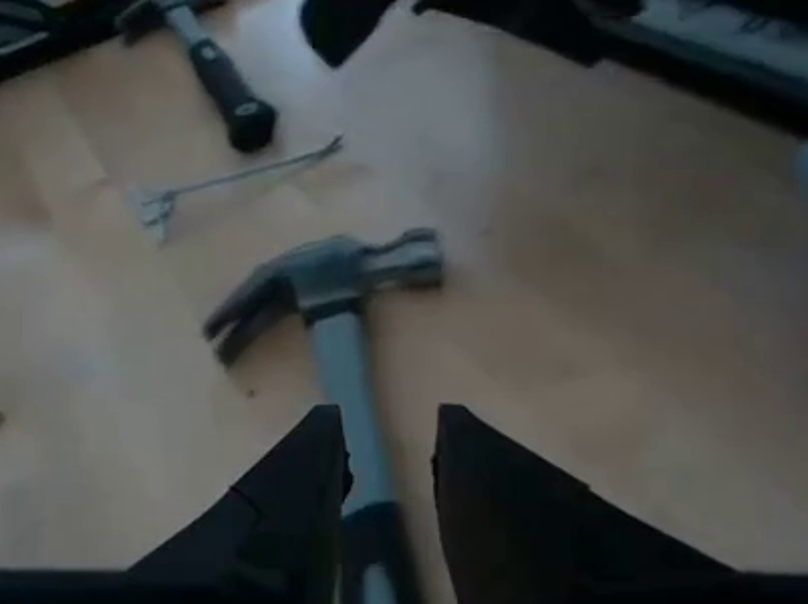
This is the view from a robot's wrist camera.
- Can you tell me the distance from the gripper's fingers to the thin silver flat bar @ <242, 180>?
- 30.0cm
